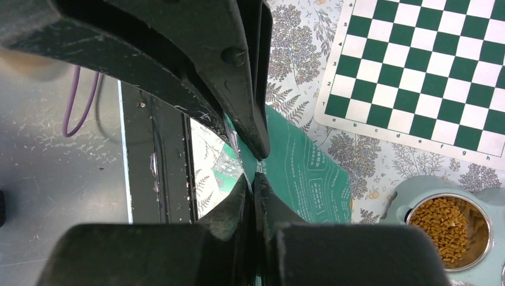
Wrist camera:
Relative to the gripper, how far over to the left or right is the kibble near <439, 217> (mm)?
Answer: Right by 295 mm
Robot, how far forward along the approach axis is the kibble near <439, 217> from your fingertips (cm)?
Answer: 9.2 cm
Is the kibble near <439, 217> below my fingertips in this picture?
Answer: Yes
